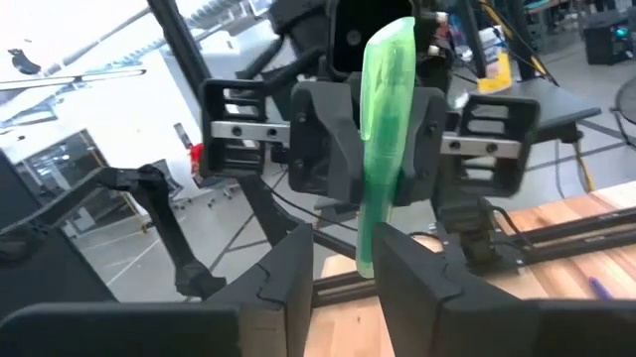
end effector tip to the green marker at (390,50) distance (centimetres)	6.0
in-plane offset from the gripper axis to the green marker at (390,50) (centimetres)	1.2 right, 5.9 up
